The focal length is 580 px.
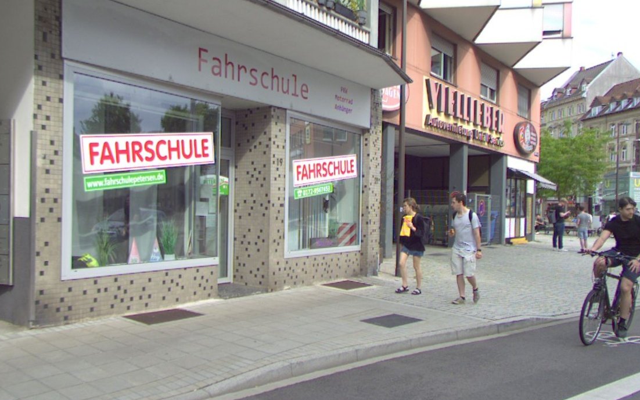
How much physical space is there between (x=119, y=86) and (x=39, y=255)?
2781 mm

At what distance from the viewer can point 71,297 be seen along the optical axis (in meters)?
6.26

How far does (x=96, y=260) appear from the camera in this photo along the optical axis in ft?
21.8

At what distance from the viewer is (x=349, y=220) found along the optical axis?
40.0 ft

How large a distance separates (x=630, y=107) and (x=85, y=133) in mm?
91191

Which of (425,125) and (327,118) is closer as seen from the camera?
(327,118)

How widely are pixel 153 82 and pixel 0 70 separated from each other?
1.85 meters

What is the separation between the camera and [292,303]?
327 inches

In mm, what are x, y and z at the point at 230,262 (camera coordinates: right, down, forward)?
(-1532, 1027, 9666)

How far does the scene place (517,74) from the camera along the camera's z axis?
81.5ft

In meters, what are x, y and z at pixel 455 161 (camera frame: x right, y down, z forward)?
(4.58, -1.29, 20.84)

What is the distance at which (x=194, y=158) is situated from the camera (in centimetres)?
808

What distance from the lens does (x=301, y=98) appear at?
9987 mm

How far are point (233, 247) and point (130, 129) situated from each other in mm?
2748

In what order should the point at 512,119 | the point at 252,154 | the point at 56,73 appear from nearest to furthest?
1. the point at 56,73
2. the point at 252,154
3. the point at 512,119

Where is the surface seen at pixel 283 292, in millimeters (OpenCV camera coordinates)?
(-599, 1430, 9189)

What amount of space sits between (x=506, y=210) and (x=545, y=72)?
6.25 metres

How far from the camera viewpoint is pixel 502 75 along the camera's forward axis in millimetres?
23572

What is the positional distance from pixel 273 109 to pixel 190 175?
5.63 feet

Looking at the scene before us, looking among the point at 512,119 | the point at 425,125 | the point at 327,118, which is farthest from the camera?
the point at 512,119

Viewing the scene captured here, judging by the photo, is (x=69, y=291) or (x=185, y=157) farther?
(x=185, y=157)

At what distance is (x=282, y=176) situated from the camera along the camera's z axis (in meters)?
9.61

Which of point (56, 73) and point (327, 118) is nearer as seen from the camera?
point (56, 73)
